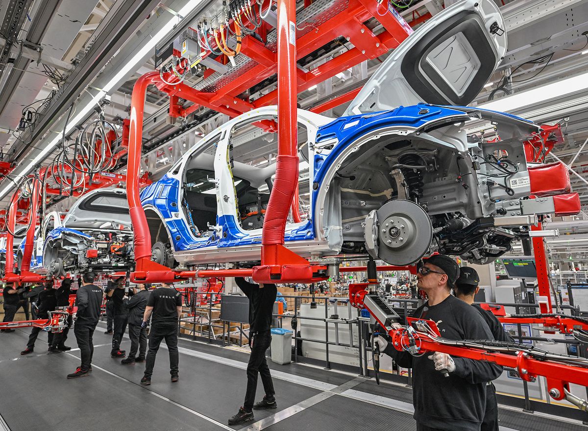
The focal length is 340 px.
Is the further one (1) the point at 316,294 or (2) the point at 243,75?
(1) the point at 316,294

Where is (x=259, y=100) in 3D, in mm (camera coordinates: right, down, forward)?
(-504, -1684, 4938)

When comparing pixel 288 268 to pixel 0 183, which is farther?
pixel 0 183

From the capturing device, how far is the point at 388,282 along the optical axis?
15.3 m

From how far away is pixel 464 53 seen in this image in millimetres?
2635

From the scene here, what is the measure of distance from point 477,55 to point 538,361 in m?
2.33

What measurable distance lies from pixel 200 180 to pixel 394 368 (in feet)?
11.8

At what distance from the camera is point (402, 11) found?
4.77 m

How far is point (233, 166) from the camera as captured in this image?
456 centimetres

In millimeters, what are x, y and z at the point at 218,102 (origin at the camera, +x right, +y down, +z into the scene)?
(-1041, -1560, 4652)

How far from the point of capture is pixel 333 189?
257 centimetres

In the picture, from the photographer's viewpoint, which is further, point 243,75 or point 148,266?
point 243,75

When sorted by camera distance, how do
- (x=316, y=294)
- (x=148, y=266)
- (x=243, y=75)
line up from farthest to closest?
(x=316, y=294), (x=243, y=75), (x=148, y=266)

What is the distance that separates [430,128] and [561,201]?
1.01 meters

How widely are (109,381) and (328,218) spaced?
4.75 metres

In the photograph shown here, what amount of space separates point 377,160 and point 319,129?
52 cm

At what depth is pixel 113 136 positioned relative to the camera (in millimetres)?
7570

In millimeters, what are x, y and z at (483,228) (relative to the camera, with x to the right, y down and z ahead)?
(1349, 96, 2410)

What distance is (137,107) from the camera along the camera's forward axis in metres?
3.99

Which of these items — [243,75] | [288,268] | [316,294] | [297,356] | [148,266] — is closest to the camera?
[288,268]

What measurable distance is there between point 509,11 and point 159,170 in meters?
7.69

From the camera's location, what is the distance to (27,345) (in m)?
7.25

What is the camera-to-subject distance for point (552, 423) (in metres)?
3.47
